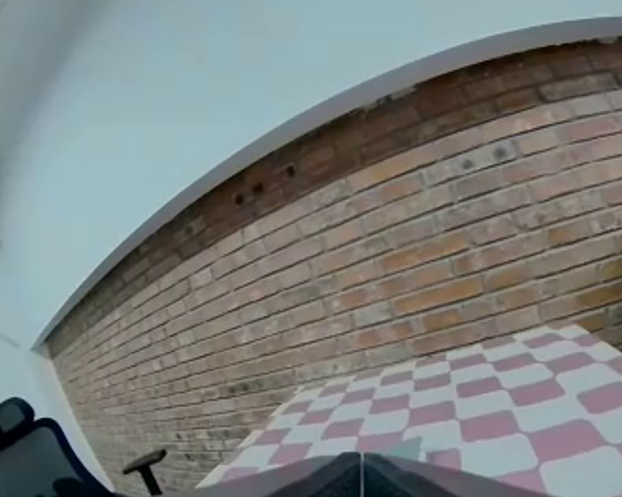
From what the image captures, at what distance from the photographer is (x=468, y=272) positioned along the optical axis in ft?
2.078

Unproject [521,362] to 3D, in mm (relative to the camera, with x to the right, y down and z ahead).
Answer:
(414, 211, 436)

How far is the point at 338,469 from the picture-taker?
79 millimetres

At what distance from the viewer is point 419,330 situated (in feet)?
2.238

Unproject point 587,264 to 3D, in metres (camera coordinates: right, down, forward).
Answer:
(0.659, 0.003, 0.503)

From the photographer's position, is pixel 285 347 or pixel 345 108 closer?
pixel 345 108

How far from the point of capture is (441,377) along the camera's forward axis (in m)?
0.523

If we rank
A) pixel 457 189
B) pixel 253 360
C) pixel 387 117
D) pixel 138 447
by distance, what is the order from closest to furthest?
pixel 457 189 → pixel 387 117 → pixel 253 360 → pixel 138 447

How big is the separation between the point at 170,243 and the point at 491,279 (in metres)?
1.082

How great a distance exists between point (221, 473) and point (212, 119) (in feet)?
2.856

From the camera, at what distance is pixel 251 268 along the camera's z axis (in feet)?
2.984

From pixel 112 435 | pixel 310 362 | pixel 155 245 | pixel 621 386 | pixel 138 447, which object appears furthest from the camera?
pixel 112 435

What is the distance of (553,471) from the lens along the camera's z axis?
0.173 m

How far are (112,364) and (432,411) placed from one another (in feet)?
5.411

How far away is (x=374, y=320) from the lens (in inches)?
28.99

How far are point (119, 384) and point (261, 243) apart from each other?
4.108ft

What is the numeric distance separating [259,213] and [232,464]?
0.678 meters

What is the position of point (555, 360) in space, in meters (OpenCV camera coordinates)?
(0.451, 0.190, 0.382)

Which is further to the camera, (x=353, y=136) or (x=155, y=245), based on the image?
(x=155, y=245)

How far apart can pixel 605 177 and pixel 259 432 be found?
1.059m

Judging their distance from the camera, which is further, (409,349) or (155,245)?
(155,245)

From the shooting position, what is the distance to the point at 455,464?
0.261 metres

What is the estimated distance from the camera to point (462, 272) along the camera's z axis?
0.640 m
